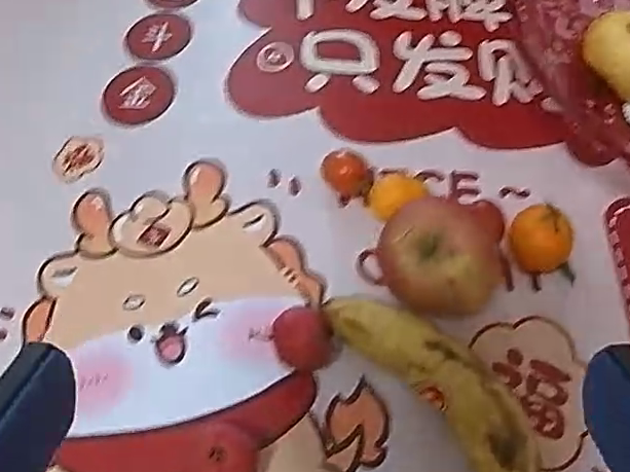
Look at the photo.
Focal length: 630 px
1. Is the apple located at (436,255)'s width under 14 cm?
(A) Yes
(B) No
(A) Yes
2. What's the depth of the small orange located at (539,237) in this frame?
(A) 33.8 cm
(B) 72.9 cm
(A) 33.8 cm
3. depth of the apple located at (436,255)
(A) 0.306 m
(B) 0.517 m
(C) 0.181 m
(A) 0.306 m
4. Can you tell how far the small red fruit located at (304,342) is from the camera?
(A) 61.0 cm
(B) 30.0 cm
(B) 30.0 cm
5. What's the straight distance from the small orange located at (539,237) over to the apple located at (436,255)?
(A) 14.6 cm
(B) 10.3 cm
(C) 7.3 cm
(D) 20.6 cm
(C) 7.3 cm
